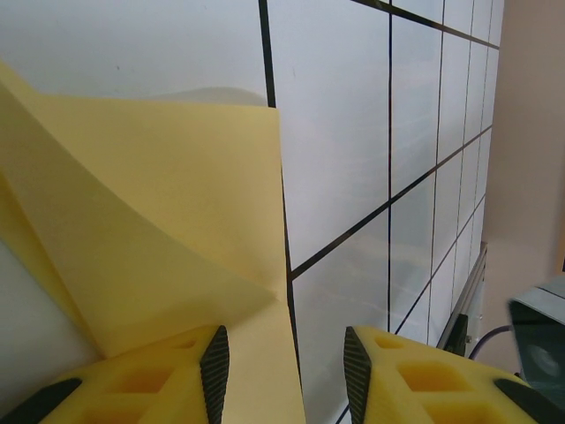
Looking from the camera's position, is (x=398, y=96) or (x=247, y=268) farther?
(x=398, y=96)

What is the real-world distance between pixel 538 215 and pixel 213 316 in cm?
62.0

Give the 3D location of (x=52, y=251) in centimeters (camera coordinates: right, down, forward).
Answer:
(-4.3, 0.7, 6.5)

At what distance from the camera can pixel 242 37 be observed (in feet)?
0.314

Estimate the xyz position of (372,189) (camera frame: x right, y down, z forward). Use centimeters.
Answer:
(4.7, -1.3, 18.0)

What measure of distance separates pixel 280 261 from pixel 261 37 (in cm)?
7.2

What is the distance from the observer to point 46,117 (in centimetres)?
6.1

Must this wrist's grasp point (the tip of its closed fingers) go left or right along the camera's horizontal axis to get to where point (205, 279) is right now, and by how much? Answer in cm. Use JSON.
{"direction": "left", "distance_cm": 2.2}

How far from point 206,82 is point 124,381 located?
0.070m

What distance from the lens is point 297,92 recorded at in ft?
0.390

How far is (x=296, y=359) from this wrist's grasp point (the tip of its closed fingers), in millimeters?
51

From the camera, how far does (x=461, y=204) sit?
1.246 feet

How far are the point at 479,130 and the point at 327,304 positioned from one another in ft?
1.197

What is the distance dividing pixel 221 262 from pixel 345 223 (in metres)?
0.077

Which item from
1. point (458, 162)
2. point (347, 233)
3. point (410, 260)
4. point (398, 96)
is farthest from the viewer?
point (458, 162)

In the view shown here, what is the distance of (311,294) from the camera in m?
0.143

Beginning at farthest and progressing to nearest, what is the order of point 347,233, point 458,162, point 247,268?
point 458,162
point 347,233
point 247,268

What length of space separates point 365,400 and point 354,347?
12mm

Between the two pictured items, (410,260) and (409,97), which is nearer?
(409,97)

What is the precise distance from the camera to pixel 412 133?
0.724 ft

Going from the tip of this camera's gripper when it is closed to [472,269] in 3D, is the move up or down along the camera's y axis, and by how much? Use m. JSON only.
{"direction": "down", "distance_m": 0.049}

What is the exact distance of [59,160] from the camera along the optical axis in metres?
0.064

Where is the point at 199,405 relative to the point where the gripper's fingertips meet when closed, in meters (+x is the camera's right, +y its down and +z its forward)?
(-0.018, 0.005, -0.023)

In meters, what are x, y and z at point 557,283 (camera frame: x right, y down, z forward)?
(0.092, 0.023, 0.115)

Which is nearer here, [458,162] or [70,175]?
[70,175]

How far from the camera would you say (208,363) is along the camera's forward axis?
0.077m

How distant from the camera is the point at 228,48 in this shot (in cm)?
9.2
